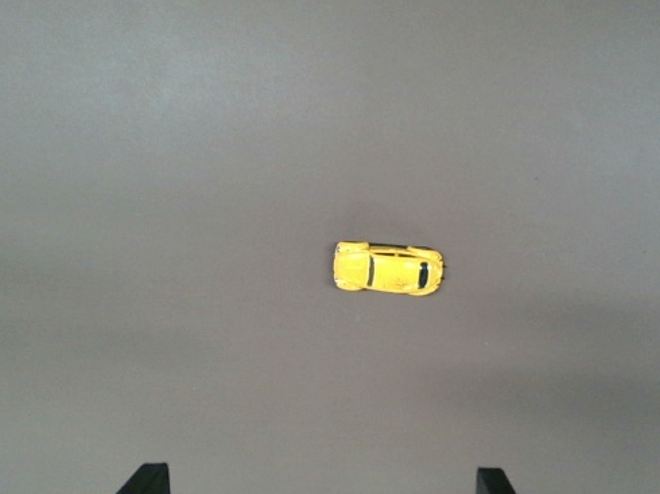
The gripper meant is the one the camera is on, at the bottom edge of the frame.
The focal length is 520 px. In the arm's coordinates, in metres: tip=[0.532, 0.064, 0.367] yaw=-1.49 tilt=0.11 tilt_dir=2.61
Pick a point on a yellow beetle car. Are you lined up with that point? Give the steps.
Yellow beetle car: pixel (377, 267)
Spot straight below the gripper: (368, 279)
Offset right in the picture: about 0.008 m
Offset up in the picture: about 0.011 m
Picture right, in the arm's axes = (cos(yaw), sin(yaw)) = (cos(-1.49), sin(-1.49)) = (0.081, -0.997)
Picture up, in the arm's axes = (-sin(yaw), cos(yaw)) = (0.997, 0.081)
Move = offset right * picture right + offset up * picture up = 0.008 * (0.081, -0.997) + 0.011 * (0.997, 0.081) = (0.012, -0.007) m
Target = tip + move = (0.532, 0.064) + (0.012, -0.007) = (0.544, 0.057) m
Length of the move = sqrt(0.012^2 + (-0.007)^2) = 0.014 m
Lined up (within 0.02 m)? 0.014 < 0.02, so yes
